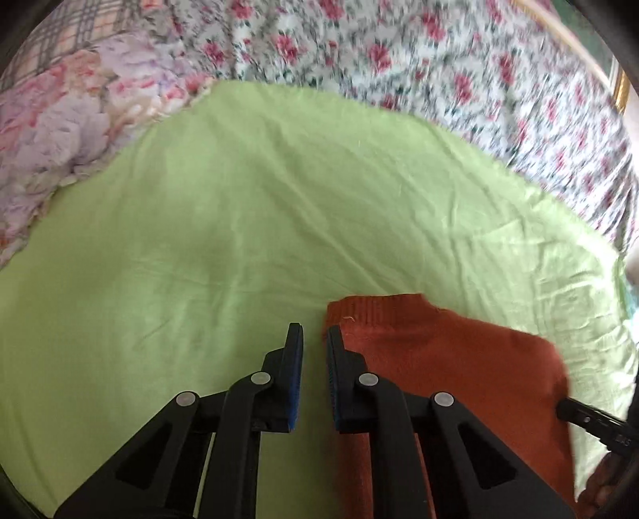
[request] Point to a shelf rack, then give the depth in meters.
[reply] I can't tell, because I don't see any shelf rack.
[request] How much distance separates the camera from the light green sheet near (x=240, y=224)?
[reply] About 0.198 m
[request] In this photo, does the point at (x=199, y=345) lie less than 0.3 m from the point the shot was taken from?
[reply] Yes
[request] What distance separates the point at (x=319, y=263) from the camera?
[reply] About 0.191 m
